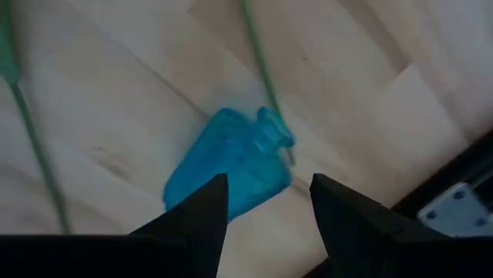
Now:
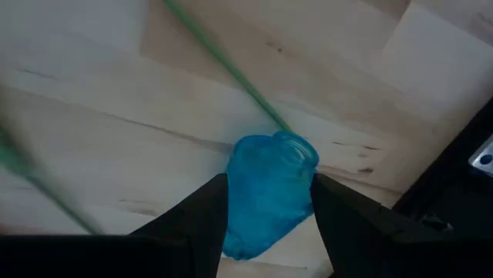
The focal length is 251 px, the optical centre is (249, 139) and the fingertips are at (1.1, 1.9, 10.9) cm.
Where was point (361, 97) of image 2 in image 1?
[348, 124]
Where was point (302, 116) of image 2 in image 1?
[297, 120]
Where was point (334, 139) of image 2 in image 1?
[314, 153]
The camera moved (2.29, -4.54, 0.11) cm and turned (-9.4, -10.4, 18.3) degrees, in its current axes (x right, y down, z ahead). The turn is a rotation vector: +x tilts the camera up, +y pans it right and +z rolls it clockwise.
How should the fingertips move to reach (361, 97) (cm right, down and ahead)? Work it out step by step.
In image 1: (348, 124)
Lens distortion: small
With the camera's turn undone = (348, 124) rotated by (9.4, 10.4, -18.3) degrees = (391, 36)
Disparity in y = 36 - 97 = -61 px
Pixels from centre = 36 - 139 = -103 px
Depth = (focal length × move down - pixels from centre × move ahead) / disparity = (251 × (-4.54) - (-103) × 0.11) / (-61) = (-1139.54 - (-11.33)) / (-61) = -1128.21 / (-61) = 18.5 cm
Right of the camera = (x - centre x) × depth / focal length = (361 - 249) × 18.5 / 251 = 8.3 cm
Down from the camera = (y - centre y) × depth / focal length = (97 - 139) × 18.5 / 251 = -3.1 cm
From the fingertips = (right, down, depth) - fingertips = (8.3, -3.1, 18.5) - (1.1, 1.9, 10.9) = (7.2, -5.0, 7.6) cm
Between the fingers? no
